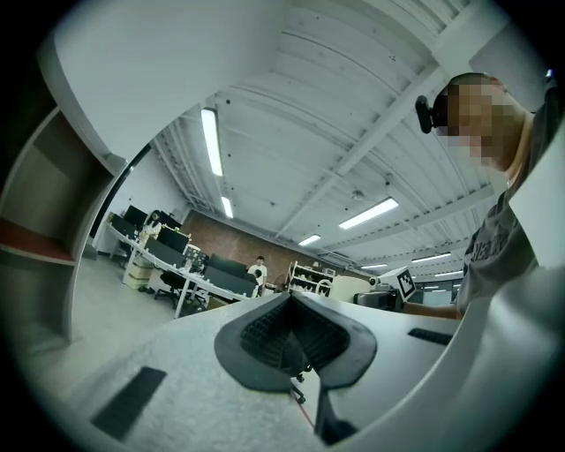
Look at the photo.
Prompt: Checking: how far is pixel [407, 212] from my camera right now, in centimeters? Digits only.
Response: 207.7

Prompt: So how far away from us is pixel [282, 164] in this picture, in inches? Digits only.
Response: 84.7

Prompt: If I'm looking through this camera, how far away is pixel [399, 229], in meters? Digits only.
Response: 2.472

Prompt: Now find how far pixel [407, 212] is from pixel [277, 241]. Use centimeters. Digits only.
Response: 398.6

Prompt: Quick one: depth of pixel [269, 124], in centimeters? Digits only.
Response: 152.1

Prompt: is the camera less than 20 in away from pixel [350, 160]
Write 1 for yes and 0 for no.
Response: 0

